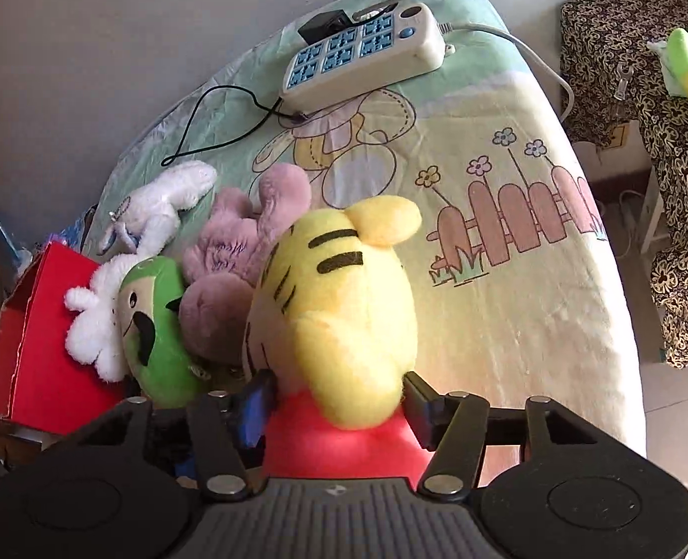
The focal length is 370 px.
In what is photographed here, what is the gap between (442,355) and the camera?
19.6 centimetres

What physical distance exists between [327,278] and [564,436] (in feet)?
0.28

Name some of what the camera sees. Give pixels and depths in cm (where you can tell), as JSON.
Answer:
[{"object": "printed bedsheet", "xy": [512, 311], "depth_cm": 18.4}, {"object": "yellow tiger plush", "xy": [338, 311], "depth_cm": 11.7}, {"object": "red box", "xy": [34, 341], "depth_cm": 26.3}, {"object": "cream power strip", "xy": [362, 52], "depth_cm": 30.0}, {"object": "smooth green plush", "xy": [153, 331], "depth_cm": 23.0}, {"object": "floral-patterned cloth", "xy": [676, 186]}]

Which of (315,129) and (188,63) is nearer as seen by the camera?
(315,129)

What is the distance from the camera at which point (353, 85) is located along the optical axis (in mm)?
316

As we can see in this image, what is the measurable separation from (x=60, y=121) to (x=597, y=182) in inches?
52.45

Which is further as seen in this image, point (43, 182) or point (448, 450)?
point (43, 182)

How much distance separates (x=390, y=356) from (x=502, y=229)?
0.423ft

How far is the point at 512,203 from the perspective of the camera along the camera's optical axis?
20.8 centimetres

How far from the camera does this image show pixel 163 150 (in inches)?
22.17

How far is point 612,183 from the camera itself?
79.4cm

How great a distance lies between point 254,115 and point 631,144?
859 millimetres

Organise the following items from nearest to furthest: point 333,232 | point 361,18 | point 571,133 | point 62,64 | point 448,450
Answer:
point 448,450, point 333,232, point 361,18, point 62,64, point 571,133

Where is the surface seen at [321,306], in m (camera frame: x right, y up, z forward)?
(-0.007, -0.009, 0.118)

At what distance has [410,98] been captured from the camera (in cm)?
29.0

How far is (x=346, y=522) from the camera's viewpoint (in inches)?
1.89

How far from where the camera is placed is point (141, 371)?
9.47 inches

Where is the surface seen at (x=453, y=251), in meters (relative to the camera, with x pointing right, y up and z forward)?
(0.066, 0.017, 0.217)
